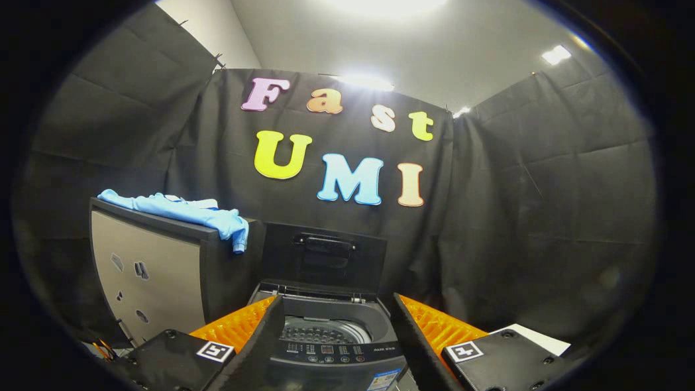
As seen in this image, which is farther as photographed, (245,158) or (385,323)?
(245,158)

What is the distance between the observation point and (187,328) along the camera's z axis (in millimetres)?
272

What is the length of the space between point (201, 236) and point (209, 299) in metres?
0.139

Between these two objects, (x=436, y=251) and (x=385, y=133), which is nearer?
(x=436, y=251)

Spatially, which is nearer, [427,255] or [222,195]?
[222,195]

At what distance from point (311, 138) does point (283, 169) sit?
0.271 m

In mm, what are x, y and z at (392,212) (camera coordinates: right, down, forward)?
(256, 107, 1211)

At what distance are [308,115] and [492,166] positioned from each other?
1111mm

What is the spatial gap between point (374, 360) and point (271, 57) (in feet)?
10.879

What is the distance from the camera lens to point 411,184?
4.149ft

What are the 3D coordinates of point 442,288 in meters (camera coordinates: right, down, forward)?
(0.497, 0.538, 0.943)

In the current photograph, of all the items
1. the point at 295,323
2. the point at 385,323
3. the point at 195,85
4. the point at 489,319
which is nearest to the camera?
the point at 385,323

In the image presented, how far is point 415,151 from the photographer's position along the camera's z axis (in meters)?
1.323

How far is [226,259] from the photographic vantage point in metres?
0.382

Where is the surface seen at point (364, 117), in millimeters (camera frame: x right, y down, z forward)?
(111, -576, 1313)

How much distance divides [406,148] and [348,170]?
1.387 ft

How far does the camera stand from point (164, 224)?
0.295 metres

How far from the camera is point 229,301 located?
38.6 centimetres

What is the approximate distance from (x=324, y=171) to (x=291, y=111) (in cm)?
50.5

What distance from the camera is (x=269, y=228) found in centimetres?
58.1

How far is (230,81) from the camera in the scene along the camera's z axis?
112.2cm

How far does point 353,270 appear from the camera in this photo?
614 millimetres

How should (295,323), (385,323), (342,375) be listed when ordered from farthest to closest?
(295,323)
(385,323)
(342,375)
